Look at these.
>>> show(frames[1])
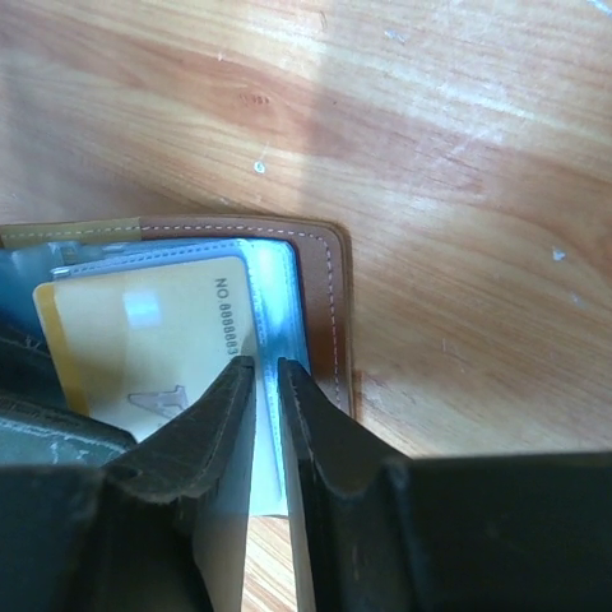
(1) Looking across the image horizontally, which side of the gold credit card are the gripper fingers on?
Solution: Right.
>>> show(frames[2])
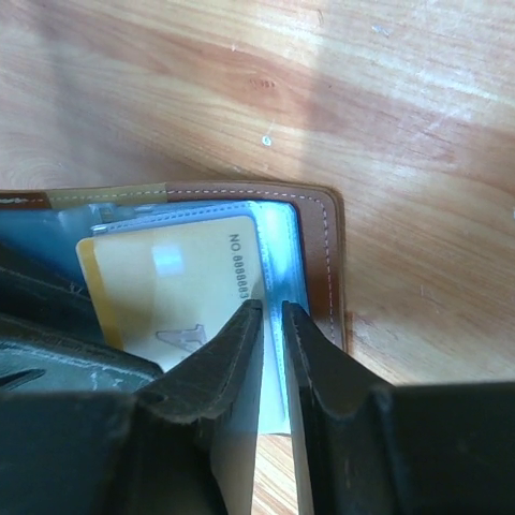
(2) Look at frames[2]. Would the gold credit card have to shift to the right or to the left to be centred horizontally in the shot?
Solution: Right.
